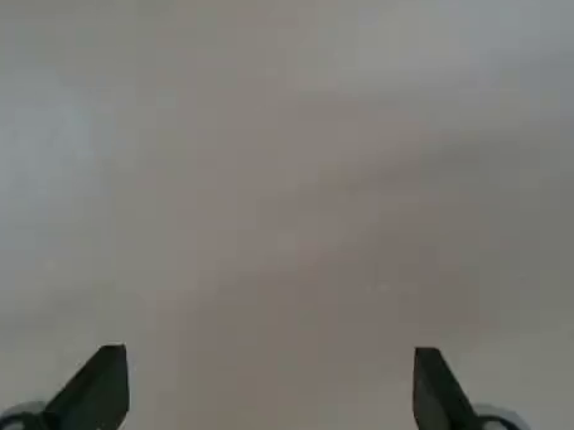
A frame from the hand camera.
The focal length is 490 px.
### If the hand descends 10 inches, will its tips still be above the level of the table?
Yes.

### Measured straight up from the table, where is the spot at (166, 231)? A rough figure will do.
0 inches.

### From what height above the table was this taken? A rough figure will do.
19 inches.

